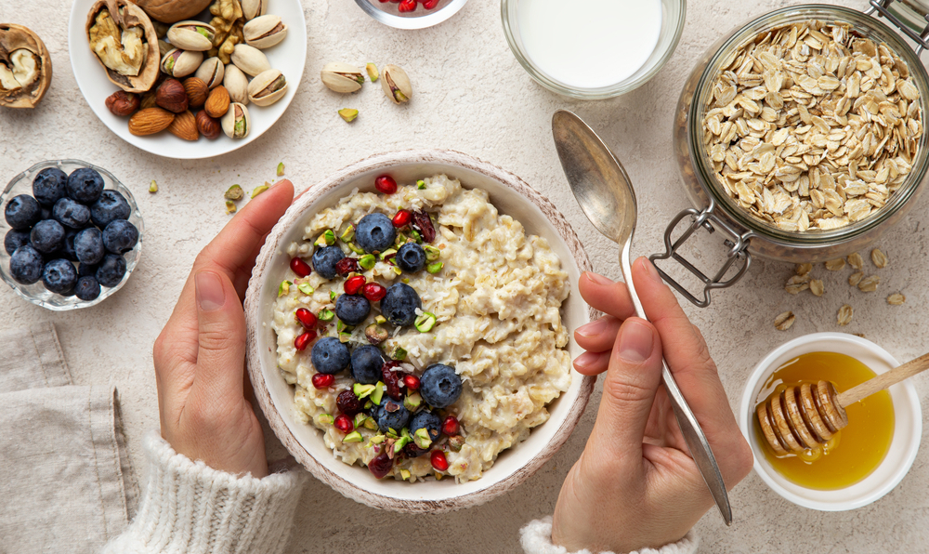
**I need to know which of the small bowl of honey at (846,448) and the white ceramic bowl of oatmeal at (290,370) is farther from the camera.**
The small bowl of honey

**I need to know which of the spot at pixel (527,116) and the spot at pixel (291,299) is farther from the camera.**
The spot at pixel (527,116)

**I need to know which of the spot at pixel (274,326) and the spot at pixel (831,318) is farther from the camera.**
The spot at pixel (831,318)

